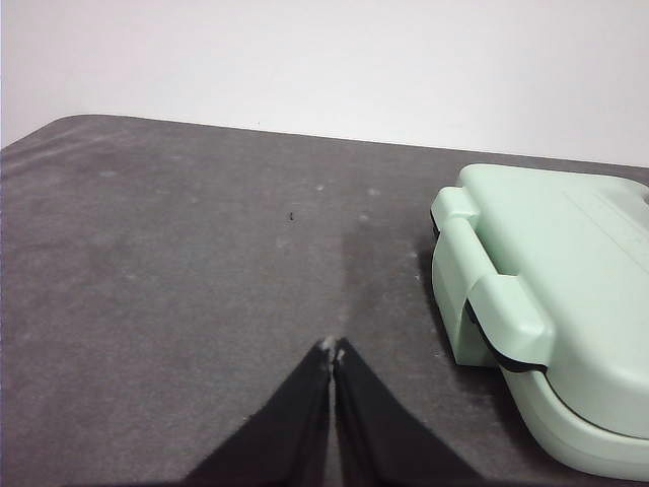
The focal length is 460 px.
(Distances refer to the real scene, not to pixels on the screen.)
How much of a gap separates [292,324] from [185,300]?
81 millimetres

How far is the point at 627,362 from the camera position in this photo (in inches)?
7.77

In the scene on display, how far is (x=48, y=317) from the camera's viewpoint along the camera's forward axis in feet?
1.011

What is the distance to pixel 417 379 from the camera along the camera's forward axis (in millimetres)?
293

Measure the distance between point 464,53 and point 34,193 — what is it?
1.849 feet

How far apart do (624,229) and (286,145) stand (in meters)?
0.454

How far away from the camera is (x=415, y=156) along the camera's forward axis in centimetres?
66.9

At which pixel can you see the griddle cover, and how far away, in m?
(568, 284), 0.244 m

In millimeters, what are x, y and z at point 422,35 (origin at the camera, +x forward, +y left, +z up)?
(641, -125, 290)

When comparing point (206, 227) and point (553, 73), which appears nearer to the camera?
point (206, 227)

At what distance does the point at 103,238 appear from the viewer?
0.396 m

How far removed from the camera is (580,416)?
20.6cm

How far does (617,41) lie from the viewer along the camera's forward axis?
0.646m

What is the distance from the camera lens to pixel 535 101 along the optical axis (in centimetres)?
69.0

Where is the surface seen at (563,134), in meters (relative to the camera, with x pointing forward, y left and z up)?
(0.715, -0.357, 0.169)

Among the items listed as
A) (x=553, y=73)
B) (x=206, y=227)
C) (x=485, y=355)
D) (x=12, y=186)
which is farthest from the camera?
(x=553, y=73)

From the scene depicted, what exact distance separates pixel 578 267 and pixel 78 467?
0.917ft

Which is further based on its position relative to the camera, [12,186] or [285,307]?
[12,186]
